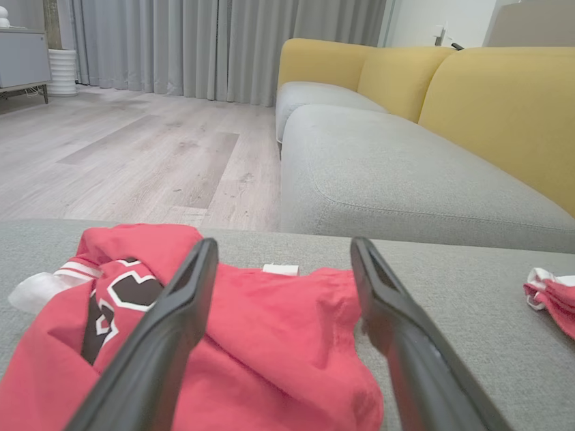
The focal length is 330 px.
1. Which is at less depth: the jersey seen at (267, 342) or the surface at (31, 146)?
I'd say the jersey seen at (267, 342).
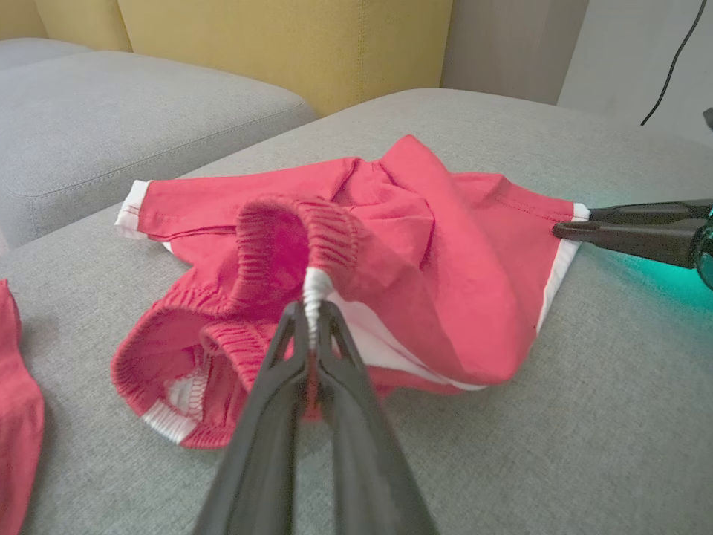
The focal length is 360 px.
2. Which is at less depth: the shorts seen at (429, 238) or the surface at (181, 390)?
I'd say the surface at (181, 390).
